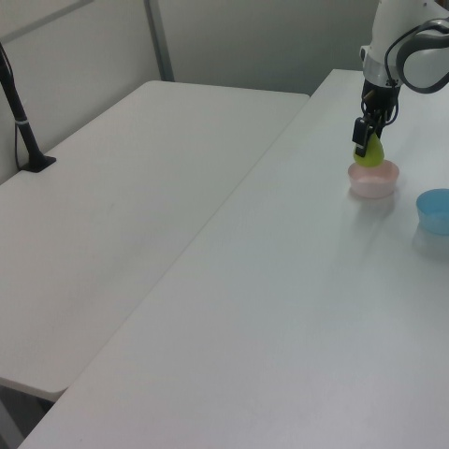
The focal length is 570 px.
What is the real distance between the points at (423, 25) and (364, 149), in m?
0.292
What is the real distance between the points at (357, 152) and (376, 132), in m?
0.079
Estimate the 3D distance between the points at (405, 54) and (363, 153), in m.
0.297
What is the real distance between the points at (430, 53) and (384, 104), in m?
0.209
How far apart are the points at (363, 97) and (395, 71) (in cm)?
9.7
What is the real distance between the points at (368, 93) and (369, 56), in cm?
7.7
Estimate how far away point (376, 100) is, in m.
1.139
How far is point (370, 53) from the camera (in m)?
1.087
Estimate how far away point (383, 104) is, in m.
1.143
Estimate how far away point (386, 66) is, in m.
1.078
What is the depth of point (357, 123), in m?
1.157
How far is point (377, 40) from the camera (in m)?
1.061
